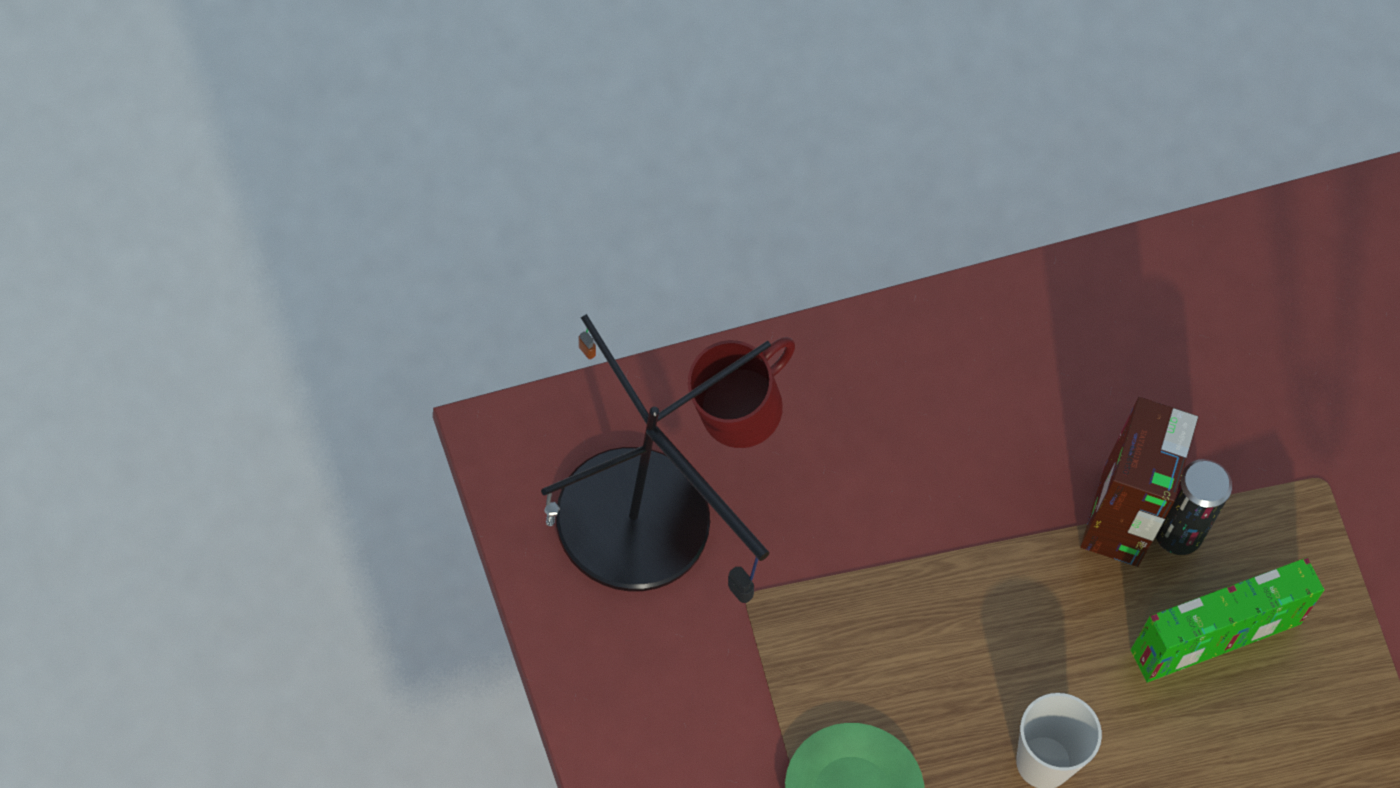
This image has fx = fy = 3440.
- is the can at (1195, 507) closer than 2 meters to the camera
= no
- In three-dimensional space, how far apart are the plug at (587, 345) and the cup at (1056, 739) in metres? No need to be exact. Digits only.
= 0.6
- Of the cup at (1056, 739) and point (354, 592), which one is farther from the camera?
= point (354, 592)
